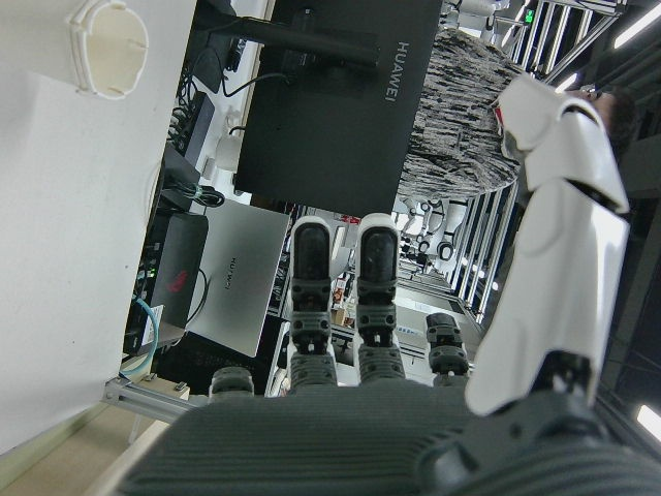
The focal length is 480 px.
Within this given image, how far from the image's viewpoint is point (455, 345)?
22.2 cm

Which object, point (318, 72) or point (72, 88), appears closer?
point (72, 88)

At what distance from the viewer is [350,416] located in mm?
111

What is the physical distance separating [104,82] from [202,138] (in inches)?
22.32

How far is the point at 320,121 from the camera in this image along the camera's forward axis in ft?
2.927

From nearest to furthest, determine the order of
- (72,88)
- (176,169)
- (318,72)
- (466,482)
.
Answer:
1. (466,482)
2. (72,88)
3. (176,169)
4. (318,72)

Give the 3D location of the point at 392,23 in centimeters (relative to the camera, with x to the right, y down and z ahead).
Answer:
(11.0, -41.1, 86.2)

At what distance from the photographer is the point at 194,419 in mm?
111

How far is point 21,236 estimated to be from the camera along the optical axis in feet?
1.611

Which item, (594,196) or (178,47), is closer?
(594,196)

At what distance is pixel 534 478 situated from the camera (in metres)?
0.082

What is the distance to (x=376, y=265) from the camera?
207 millimetres

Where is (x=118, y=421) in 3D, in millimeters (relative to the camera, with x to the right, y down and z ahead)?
(-377, 299, 844)

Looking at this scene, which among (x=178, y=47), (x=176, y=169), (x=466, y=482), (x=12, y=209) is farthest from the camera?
(x=176, y=169)

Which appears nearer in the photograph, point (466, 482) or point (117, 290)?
point (466, 482)

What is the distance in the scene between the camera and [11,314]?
19.91 inches

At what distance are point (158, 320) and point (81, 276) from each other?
0.310 meters

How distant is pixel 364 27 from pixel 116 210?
550 millimetres

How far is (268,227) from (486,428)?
3.097 ft

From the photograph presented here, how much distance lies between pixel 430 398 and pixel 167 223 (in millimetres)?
790

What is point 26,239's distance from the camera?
0.499m

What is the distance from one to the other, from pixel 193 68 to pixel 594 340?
2.920 ft

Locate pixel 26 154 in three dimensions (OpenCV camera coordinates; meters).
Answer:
(-0.302, -0.096, 0.472)
